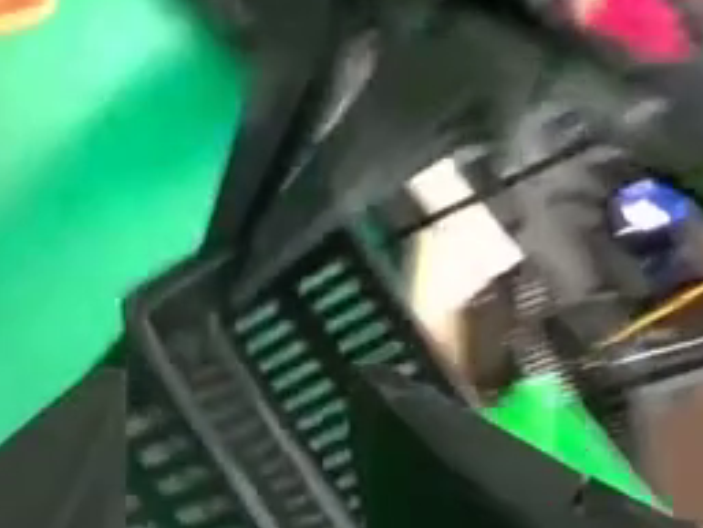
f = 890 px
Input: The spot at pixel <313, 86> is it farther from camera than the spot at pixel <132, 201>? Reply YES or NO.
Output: NO.
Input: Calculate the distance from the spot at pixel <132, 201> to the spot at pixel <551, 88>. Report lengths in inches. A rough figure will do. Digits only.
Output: 12
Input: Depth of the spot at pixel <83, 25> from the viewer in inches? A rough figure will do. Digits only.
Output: 19
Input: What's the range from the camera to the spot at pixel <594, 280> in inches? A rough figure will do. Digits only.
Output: 153
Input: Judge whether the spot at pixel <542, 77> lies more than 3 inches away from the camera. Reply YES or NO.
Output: YES.
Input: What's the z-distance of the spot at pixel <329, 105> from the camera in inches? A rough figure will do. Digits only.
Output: 8
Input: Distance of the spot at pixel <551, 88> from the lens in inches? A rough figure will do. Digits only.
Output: 8
